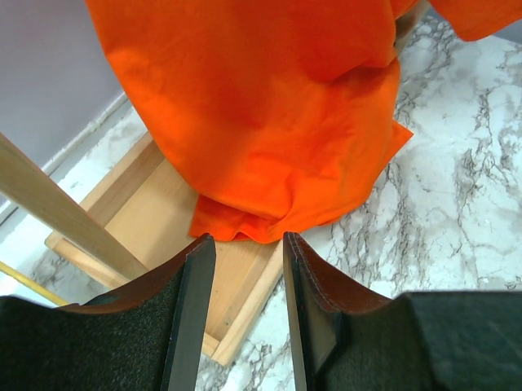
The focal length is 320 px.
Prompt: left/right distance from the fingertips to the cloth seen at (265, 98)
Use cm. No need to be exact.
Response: right by 1

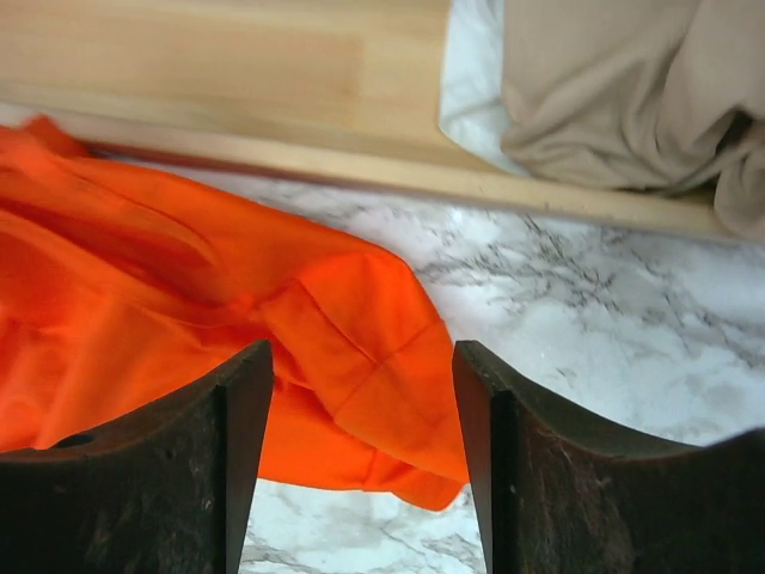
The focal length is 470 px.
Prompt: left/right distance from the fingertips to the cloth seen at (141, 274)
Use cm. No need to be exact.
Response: left by 13

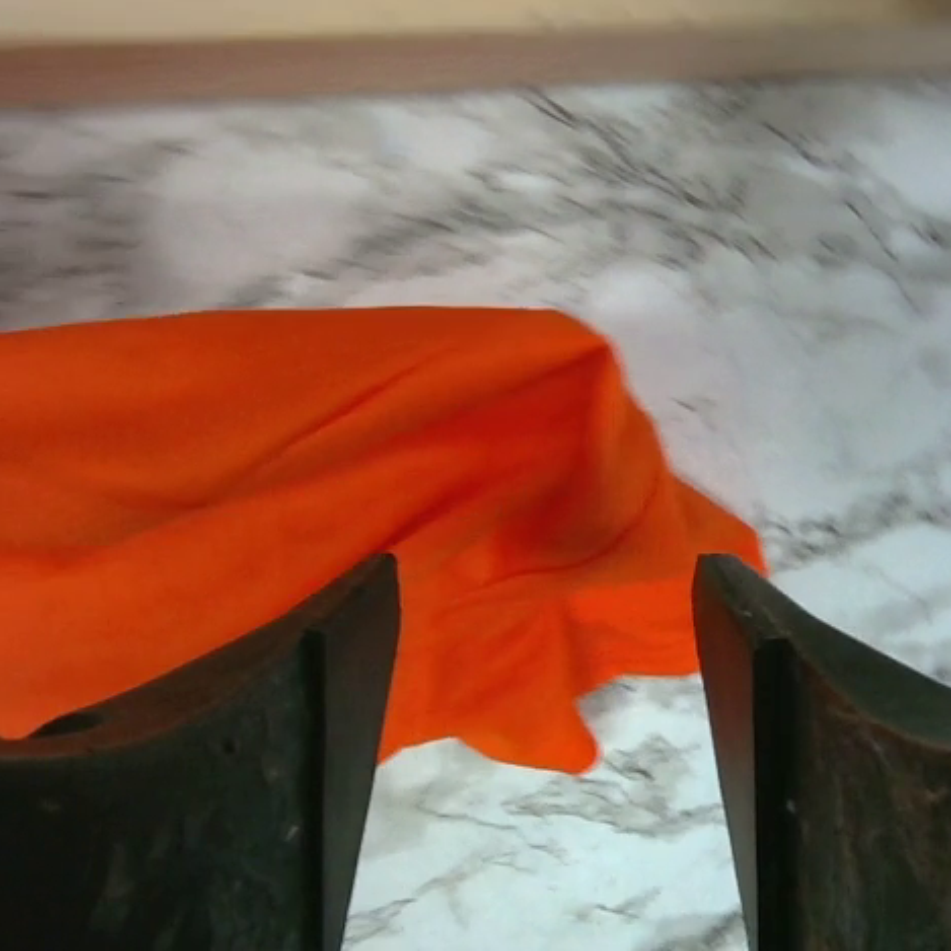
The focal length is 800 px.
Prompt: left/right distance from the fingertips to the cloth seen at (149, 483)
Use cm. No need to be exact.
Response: left by 11

